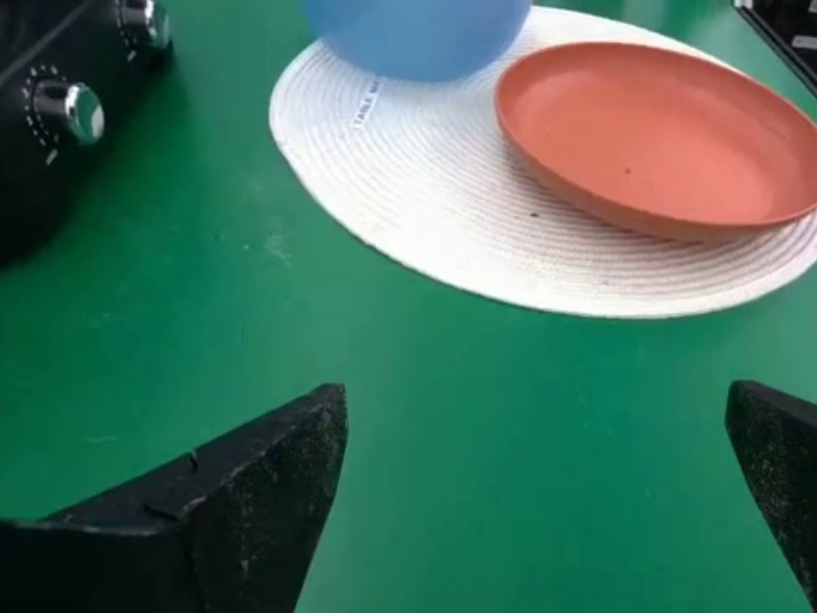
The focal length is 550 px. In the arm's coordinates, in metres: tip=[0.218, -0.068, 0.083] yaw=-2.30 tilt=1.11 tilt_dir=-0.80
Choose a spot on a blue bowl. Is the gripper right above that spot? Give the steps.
Blue bowl: at (409, 40)
Going straight down, the gripper lands at: (477, 578)
Error right in the picture ≈ -0.055 m
Error up in the picture ≈ 0.297 m
Picture right, in the arm's axes = (cos(yaw), sin(yaw)) = (cos(-2.30), sin(-2.30)) = (-0.666, -0.746)
Picture up, in the arm's axes = (-sin(yaw), cos(yaw)) = (0.746, -0.666)
Move = error right × picture right + error up × picture up = -0.055 × (-0.666, -0.746) + 0.297 × (0.746, -0.666) = (0.258, -0.157) m
Goal = tip + move = (0.218, -0.068) + (0.258, -0.157) = (0.476, -0.225) m
Length of the move = √(0.258² + (-0.157)²) = 0.302 m
Lined up (within 0.02 m)? 0.302 ≥ 0.02, so no
